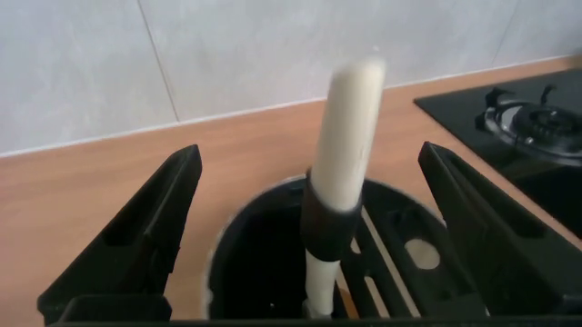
depth reading for the spot at x=559, y=151 = 455 millimetres
more distant of the spot at x=5, y=255 / the spot at x=274, y=25 = the spot at x=274, y=25
the spot at x=86, y=238 camera depth = 394 millimetres
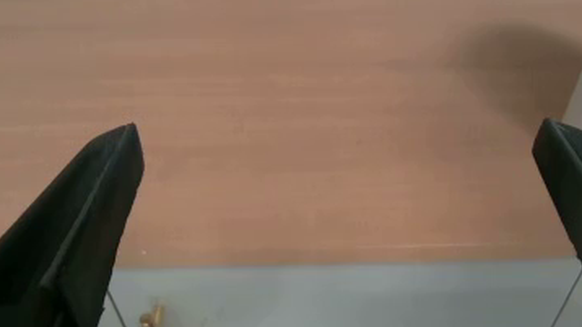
depth reading for the spot at x=495, y=274 = 427 millimetres
more distant of the spot at x=373, y=244 / the spot at x=278, y=67 = the spot at x=278, y=67
the spot at x=260, y=59 camera depth = 590 millimetres
